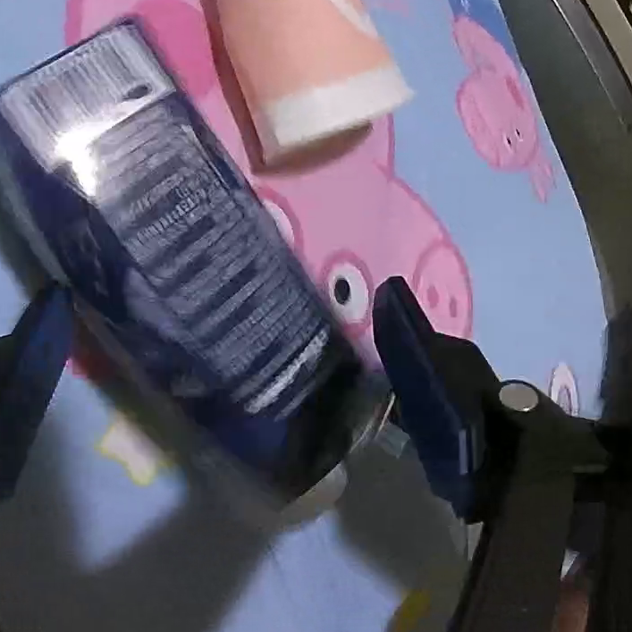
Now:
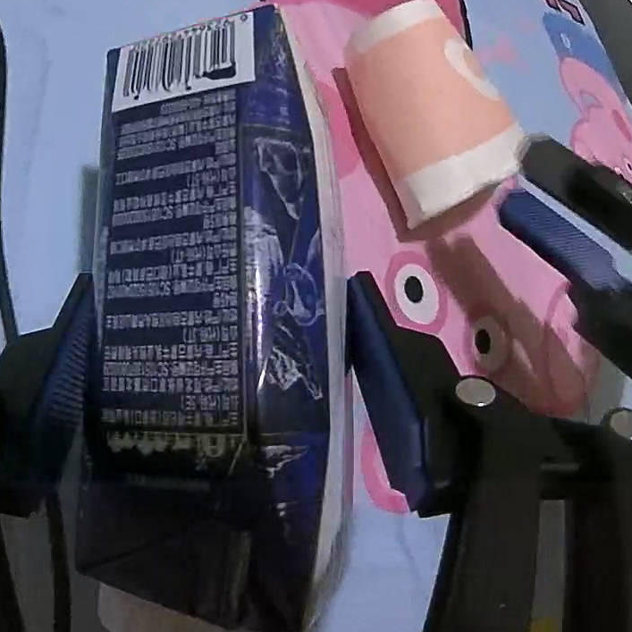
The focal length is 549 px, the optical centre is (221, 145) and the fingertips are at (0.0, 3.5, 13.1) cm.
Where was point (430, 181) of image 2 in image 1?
[291, 111]
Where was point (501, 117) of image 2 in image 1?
[377, 56]
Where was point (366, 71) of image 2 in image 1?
out of view
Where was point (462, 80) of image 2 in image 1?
[337, 13]
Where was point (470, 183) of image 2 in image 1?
[336, 119]
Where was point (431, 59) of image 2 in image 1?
out of view
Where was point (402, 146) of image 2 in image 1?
[263, 70]
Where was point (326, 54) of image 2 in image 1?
out of view
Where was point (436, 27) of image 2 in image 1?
out of view
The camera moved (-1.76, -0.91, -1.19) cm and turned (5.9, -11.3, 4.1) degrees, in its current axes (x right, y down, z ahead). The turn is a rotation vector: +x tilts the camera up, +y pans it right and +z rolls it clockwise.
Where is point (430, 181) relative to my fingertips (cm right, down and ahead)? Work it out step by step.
In image 1: (291, 111)
Lens distortion: too large to triangulate
Depth ≈ 19.6 cm
Right of the camera ≈ 7.9 cm
Down from the camera ≈ 1.3 cm
Offset = (right, down, depth) − fingertips = (7.9, 1.3, 19.6) − (0.0, 3.5, 13.1) = (7.9, -2.2, 6.5) cm
Between the fingers? no
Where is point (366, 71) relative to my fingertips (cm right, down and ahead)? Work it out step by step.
In image 1: out of view, so can't triangulate
Depth ≈ 22.3 cm
Right of the camera ≈ 6.1 cm
Down from the camera ≈ -3.1 cm
Offset = (right, down, depth) − fingertips = (6.1, -3.1, 22.3) − (0.0, 3.5, 13.1) = (6.1, -6.6, 9.2) cm
Between the fingers? no
